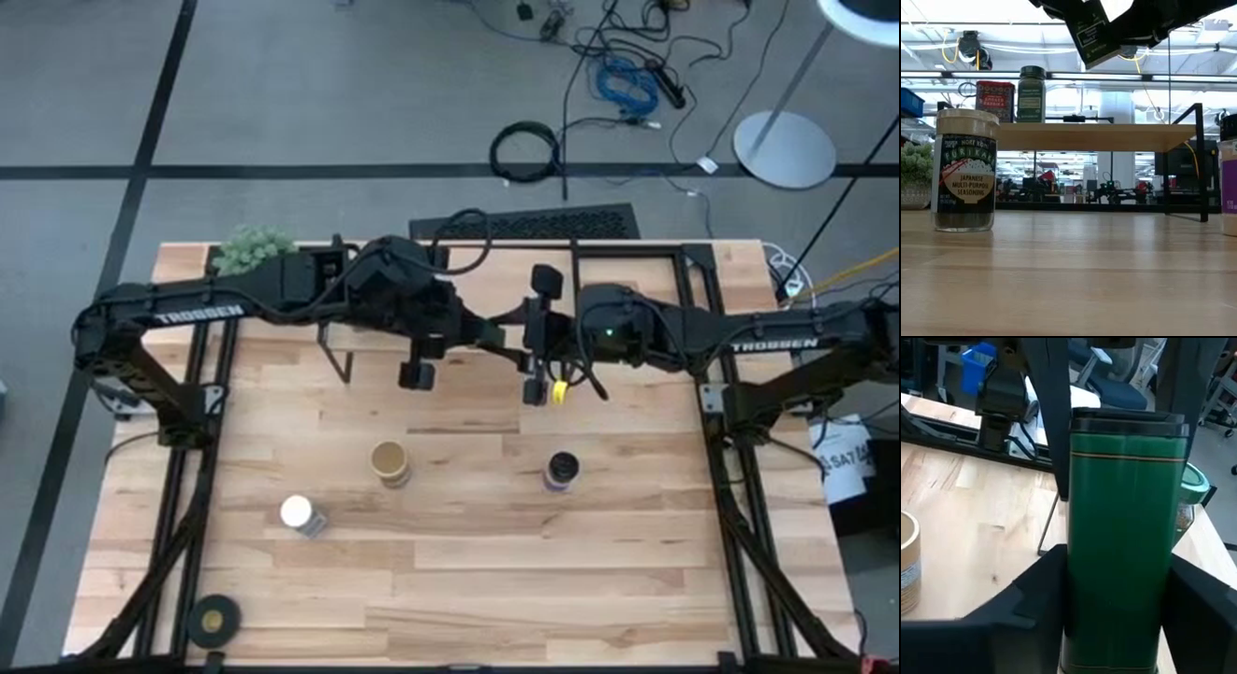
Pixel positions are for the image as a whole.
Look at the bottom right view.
What is the direct line distance between the green tin seen at (1122,540) and the surface at (992,406)?
approx. 48.9cm

What's the depth of the green tin seen at (1122,540) in this frame?
approx. 8.2cm

From where this photo was taken, how far away is the surface at (949,604)?
approx. 36.0cm

What depth would a depth sensor at the camera report for the surface at (1214,597)?
approx. 6.8cm

distance camera the surface at (1205,516)
approx. 39.4cm

Which of the surface at (1149,372) or the surface at (1119,541) is the shorter distance from the camera?
the surface at (1119,541)

Find the distance between the surface at (1124,552) and the camera.
approx. 8.3cm

Guess how far the surface at (992,406) is from the lens.
approx. 51.5cm

